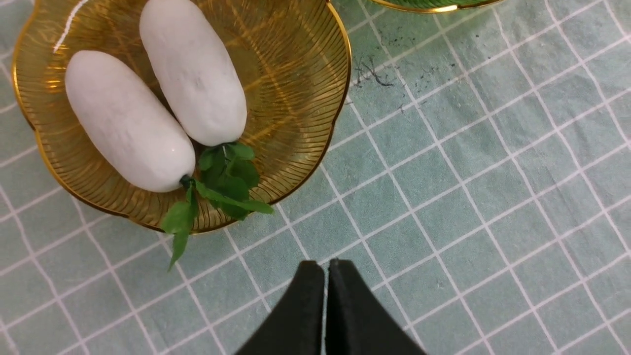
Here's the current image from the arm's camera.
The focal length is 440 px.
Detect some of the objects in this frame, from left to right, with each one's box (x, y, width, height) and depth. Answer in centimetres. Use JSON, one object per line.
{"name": "amber glass bowl", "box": [12, 0, 339, 233], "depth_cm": 37.4}
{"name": "white radish", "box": [65, 51, 131, 141], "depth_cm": 31.6}
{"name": "white radish", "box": [140, 0, 107, 146], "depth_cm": 31.8}

